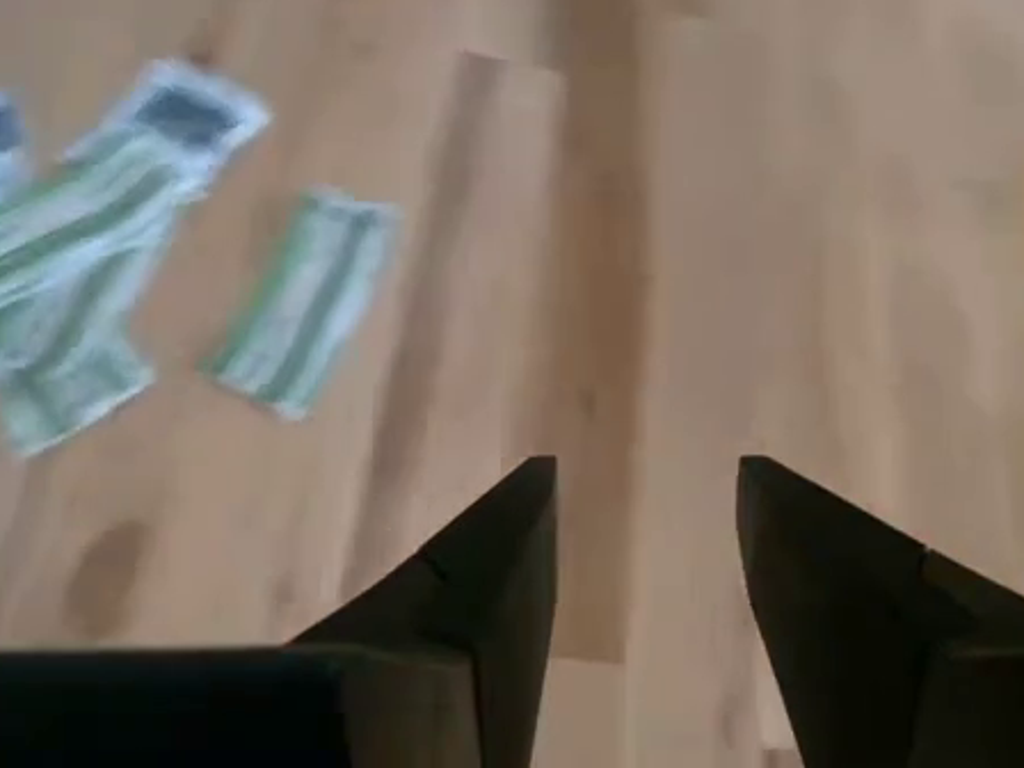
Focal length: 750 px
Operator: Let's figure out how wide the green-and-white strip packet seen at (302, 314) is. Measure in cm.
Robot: about 4cm
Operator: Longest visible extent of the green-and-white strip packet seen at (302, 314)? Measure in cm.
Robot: about 8cm
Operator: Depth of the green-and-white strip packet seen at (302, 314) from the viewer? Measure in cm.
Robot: about 25cm
